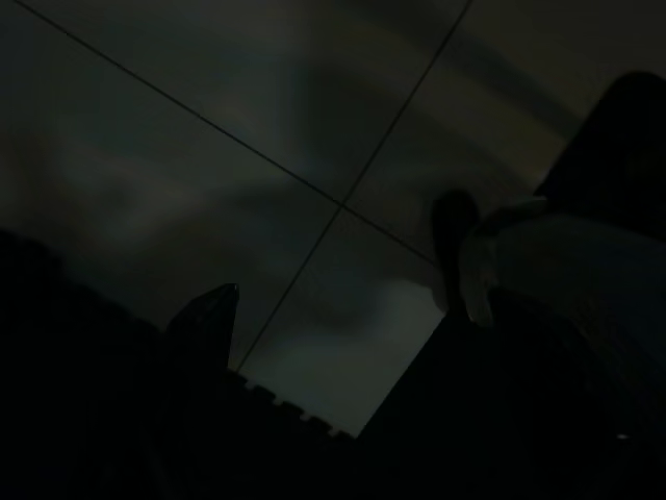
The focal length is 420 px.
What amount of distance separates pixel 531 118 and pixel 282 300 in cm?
42.6

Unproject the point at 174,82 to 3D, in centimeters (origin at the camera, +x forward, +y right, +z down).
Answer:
(55.2, -21.4, -22.7)

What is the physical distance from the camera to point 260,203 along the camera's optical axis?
1.914 ft

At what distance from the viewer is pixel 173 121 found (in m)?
0.561

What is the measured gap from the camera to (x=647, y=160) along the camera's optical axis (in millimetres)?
555

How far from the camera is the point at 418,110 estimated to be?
1.820 feet

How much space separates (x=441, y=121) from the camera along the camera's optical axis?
557 mm

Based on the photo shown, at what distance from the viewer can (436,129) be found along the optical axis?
0.560m

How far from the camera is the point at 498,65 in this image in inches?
21.17

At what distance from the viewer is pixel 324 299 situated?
612 mm

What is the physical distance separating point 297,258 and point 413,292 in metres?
0.177

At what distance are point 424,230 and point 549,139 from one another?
0.207m

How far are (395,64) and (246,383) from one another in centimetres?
50.5

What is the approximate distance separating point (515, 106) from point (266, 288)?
423 millimetres

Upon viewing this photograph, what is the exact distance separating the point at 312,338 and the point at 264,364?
0.085m

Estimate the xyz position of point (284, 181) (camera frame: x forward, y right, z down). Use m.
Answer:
(0.577, -0.068, -0.098)

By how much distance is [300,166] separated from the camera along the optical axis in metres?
0.573

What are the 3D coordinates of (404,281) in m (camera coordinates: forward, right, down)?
(0.607, 0.103, 0.042)
